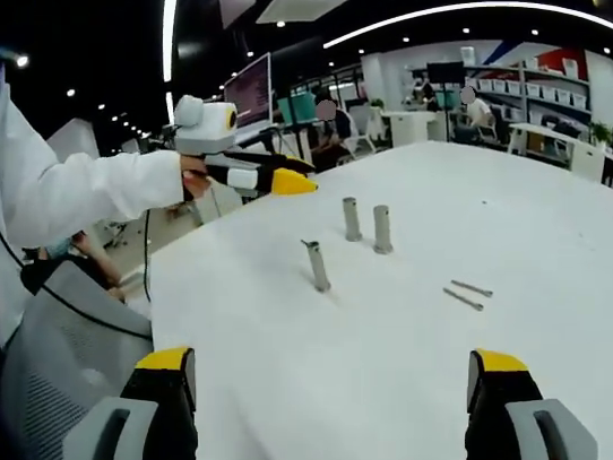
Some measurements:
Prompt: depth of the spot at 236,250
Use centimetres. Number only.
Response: 41.6

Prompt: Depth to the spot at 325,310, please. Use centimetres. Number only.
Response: 25.0

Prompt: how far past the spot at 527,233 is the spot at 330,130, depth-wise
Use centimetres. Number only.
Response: 217.7

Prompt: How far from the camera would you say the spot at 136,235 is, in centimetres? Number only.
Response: 322.6

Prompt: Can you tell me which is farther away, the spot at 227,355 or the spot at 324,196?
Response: spot at 324,196

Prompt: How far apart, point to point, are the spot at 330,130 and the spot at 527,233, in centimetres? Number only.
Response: 243.3

